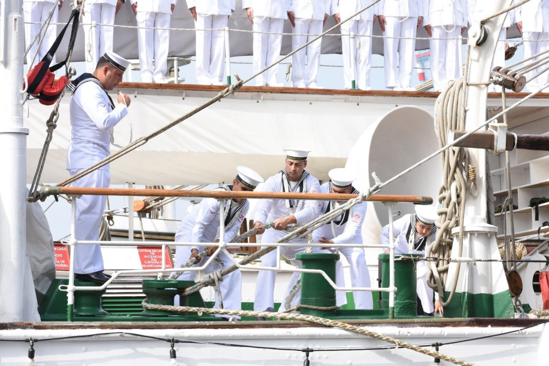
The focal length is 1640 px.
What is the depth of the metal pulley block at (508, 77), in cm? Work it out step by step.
Opposite edges: (490, 72), (525, 85)
Real size ≈ 24.4 cm
Size in pixels = √((525 - 490)² + (85 - 72)²) = 37 px
Distance = focal length × real size / size in pixels = 1640 × 24.4 / 37 = 1081.5 cm
